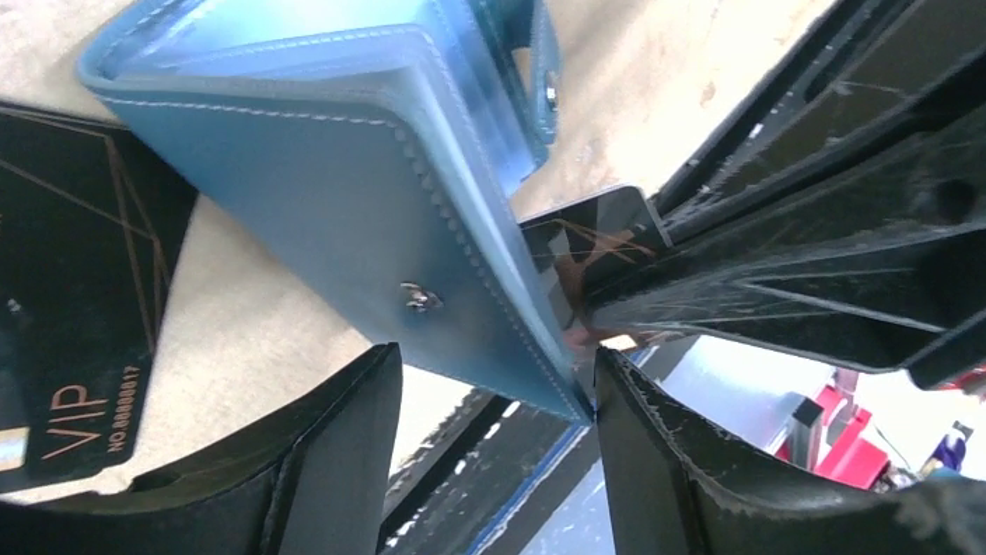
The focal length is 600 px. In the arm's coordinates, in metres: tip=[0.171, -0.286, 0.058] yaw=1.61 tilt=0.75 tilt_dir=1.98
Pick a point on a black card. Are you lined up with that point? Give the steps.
Black card: pixel (58, 209)
Where the gripper would land, going straight down: (389, 266)
Gap right in the image: about -0.068 m
Gap up in the image: about 0.046 m
Image right, in the arm's axes = (cos(yaw), sin(yaw)) = (cos(1.61), sin(1.61)) = (-0.039, 0.999)
Image up, in the arm's axes = (-sin(yaw), cos(yaw)) = (-0.999, -0.039)
Move = gap right * image right + gap up * image up = -0.068 * (-0.039, 0.999) + 0.046 * (-0.999, -0.039) = (-0.043, -0.070) m
Goal = tip + move = (0.171, -0.286) + (-0.043, -0.070) = (0.128, -0.356) m
Distance to move = sqrt((-0.043)^2 + (-0.070)^2) = 0.082 m
Lined up (within 0.02 m)? 0.082 >= 0.02, so no
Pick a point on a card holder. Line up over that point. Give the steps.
Card holder: pixel (342, 112)
Where the gripper would land, going straight down: (389, 266)
Gap right in the image: about -0.037 m
Gap up in the image: about 0.077 m
Image right, in the arm's axes = (cos(yaw), sin(yaw)) = (cos(1.61), sin(1.61)) = (-0.039, 0.999)
Image up, in the arm's axes = (-sin(yaw), cos(yaw)) = (-0.999, -0.039)
Move = gap right * image right + gap up * image up = -0.037 * (-0.039, 0.999) + 0.077 * (-0.999, -0.039) = (-0.075, -0.040) m
Goal = tip + move = (0.171, -0.286) + (-0.075, -0.040) = (0.096, -0.326) m
Distance to move = sqrt((-0.075)^2 + (-0.040)^2) = 0.085 m
Lined up before the move (within 0.02 m)? 0.085 >= 0.02, so no
